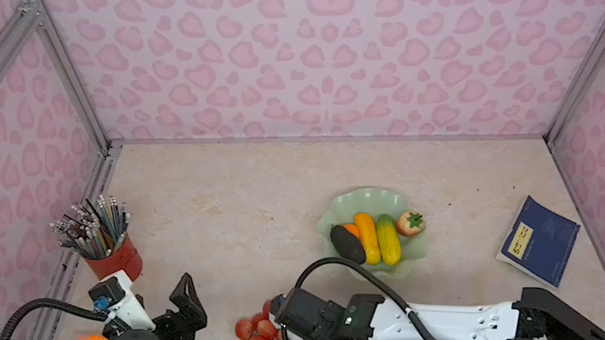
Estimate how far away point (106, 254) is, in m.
0.885
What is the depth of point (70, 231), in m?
0.834
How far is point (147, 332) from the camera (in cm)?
55.5
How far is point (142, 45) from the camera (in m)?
1.055
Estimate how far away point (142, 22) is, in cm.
101.4
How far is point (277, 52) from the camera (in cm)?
107.4
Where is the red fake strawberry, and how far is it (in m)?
(410, 223), 0.964 m
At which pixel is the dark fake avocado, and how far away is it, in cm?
(342, 238), 99.0 cm
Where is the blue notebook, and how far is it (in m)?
(541, 240), 1.025 m
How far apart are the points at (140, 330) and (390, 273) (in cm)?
53.0
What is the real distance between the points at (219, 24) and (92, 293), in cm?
64.4
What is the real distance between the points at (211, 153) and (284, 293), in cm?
44.5
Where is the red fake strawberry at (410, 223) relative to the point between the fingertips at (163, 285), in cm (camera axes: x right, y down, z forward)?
43.8, -7.7, 22.8
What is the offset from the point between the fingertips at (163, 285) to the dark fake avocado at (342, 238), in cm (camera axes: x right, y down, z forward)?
29.9, -4.3, 25.4
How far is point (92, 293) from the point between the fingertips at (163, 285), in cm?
14.7
